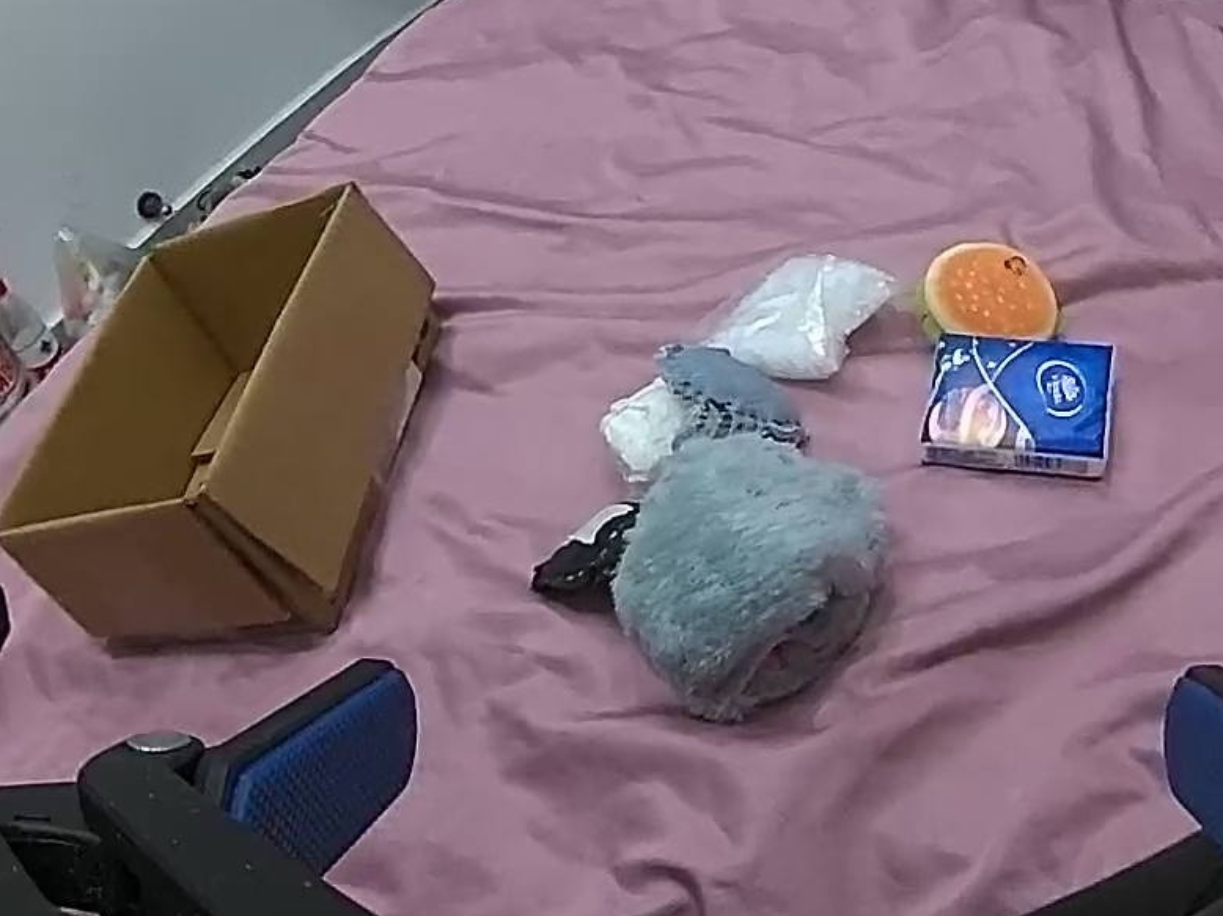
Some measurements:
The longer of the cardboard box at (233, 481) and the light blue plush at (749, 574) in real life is the cardboard box.
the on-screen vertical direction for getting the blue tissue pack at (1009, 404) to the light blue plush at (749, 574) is down
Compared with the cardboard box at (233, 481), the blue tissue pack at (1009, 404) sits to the right in the photo.
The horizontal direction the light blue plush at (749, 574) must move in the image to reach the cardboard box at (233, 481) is left.
